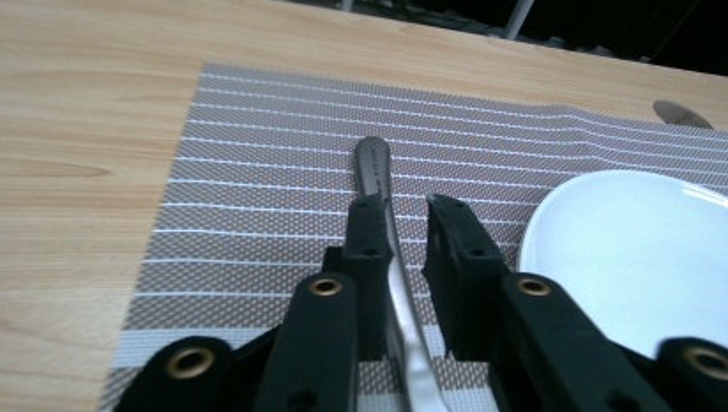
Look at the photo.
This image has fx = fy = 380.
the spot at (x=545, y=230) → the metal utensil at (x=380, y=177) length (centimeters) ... 7.4
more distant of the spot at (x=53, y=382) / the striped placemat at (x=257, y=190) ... striped placemat at (x=257, y=190)
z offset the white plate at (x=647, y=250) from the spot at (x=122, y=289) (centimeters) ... 5.7
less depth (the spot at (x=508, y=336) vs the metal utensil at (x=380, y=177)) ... spot at (x=508, y=336)
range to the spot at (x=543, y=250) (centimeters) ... 15.5
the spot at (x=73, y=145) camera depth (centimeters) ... 15.9
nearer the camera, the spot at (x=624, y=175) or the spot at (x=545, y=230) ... spot at (x=545, y=230)
